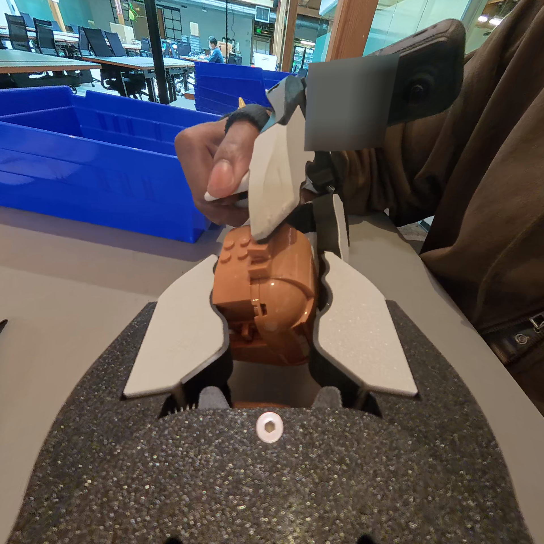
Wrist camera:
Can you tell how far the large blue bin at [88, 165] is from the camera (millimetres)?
217 millimetres

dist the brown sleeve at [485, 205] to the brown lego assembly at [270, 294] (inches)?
10.4 inches

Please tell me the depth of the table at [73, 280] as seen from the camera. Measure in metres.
0.213 metres

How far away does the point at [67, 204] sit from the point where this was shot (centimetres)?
25.9 centimetres

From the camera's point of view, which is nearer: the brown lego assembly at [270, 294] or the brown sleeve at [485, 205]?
the brown lego assembly

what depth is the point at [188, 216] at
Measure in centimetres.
24.5 centimetres

